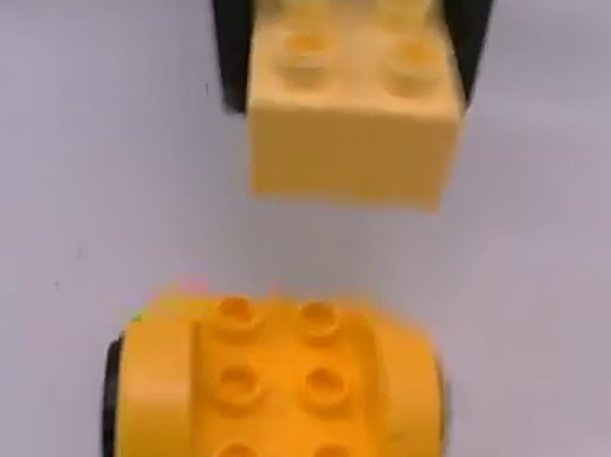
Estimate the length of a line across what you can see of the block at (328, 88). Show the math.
Real span ≈ 3.3 cm
Edges: (249, 83), (463, 98)
Span in the image = √((463 − 249)² + (98 − 83)²) = 215 px
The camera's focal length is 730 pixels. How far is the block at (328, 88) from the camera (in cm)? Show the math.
Distance = focal length × real span / span in the image = 730 × 3.3 / 215 = 11.2 cm
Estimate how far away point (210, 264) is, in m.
0.187
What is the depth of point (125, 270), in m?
0.181
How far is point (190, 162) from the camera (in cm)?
21.0
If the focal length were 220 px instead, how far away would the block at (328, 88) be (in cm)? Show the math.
Distance = focal length × real span / span in the image = 220 × 3.3 / 215 = 3.4 cm
